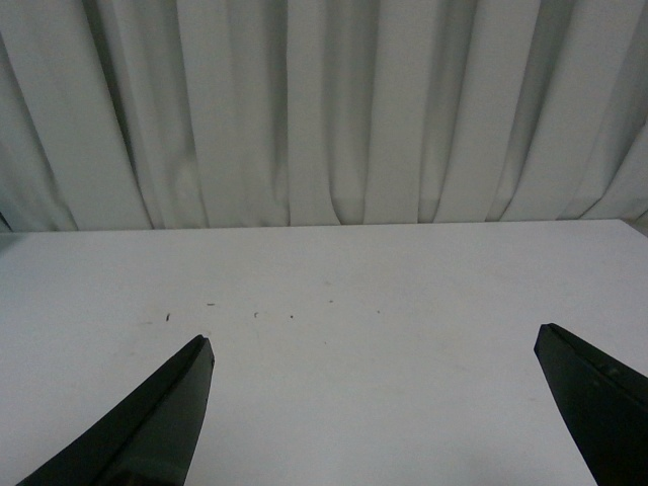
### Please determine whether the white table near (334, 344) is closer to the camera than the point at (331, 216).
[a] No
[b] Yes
b

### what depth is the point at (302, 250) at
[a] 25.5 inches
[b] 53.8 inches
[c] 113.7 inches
a

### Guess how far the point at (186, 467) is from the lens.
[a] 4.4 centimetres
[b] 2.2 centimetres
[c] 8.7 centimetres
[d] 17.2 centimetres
c

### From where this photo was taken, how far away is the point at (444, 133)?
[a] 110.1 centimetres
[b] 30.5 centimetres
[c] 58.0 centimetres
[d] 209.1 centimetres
c

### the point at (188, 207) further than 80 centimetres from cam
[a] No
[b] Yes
a

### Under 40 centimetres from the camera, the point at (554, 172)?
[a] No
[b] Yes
a

